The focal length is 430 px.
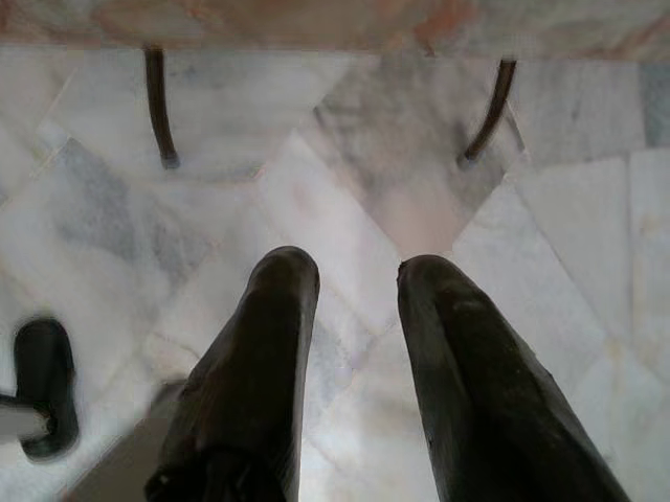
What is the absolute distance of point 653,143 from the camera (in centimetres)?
76.4

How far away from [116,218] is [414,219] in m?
0.461

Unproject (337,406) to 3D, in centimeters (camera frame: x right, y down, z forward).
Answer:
(1.1, 26.2, 66.4)

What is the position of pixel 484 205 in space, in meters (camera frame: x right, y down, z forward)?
(0.261, -0.061, 0.709)

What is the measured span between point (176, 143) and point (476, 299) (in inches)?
25.47

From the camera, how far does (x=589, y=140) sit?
74.4 centimetres

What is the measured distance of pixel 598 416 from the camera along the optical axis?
734 mm

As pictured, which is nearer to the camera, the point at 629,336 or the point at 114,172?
the point at 114,172

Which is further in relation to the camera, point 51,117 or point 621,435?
point 621,435

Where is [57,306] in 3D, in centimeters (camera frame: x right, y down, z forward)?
(-39.8, 9.6, 61.0)

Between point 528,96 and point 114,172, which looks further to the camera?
point 528,96

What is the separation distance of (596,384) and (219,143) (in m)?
0.768

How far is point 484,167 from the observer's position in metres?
0.710

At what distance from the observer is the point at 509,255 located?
71.5cm

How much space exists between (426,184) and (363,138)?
0.423ft

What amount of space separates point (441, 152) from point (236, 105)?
13.47 inches

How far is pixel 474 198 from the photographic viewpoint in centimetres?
70.7

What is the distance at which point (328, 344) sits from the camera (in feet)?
2.185

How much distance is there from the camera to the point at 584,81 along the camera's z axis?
2.434 ft

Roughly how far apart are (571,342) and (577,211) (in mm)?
232

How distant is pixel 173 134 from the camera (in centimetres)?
64.1
